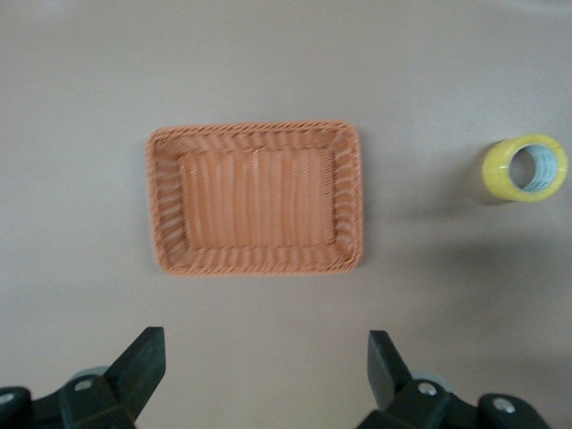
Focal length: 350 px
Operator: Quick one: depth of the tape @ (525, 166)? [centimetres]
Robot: About 60.6 centimetres.
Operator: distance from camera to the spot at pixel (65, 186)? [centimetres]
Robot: About 62.6 centimetres.
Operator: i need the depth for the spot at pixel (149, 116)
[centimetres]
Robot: About 61.0 centimetres.
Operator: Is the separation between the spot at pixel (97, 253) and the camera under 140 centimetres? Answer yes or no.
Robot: Yes.
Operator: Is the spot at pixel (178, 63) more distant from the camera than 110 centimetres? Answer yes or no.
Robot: No.
